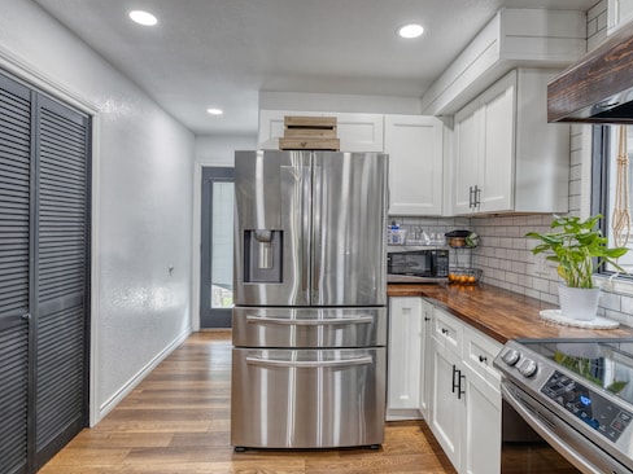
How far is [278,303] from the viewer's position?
2.39 metres

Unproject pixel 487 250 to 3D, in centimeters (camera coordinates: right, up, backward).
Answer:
(128, -10, -303)

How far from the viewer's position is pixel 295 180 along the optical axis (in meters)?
2.36

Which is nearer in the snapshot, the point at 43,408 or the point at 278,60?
the point at 43,408

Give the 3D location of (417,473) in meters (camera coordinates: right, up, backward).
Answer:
(0.54, -1.27, -2.20)

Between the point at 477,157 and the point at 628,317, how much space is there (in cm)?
128

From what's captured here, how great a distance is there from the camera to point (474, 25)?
2.19m

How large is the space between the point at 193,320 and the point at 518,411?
4412 millimetres

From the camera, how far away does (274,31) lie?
90.9 inches

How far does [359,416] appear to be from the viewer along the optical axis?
239cm

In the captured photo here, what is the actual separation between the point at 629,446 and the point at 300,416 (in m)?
1.80

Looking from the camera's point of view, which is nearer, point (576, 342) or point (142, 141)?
point (576, 342)

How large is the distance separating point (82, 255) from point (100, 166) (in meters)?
0.59

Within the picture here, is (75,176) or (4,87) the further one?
(75,176)

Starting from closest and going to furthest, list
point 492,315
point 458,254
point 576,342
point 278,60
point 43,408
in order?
point 576,342
point 492,315
point 43,408
point 278,60
point 458,254

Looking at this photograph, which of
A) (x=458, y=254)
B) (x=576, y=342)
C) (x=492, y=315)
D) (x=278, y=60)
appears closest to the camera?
(x=576, y=342)

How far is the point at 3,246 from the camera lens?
1.91 m

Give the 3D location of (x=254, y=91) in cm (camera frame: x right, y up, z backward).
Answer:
(-49, 118, -330)

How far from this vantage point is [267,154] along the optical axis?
2.36 m

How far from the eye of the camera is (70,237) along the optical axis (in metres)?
2.49

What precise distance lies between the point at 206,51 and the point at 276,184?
1.01 meters

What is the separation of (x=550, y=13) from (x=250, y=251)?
2032mm

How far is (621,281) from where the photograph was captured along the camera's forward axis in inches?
68.6
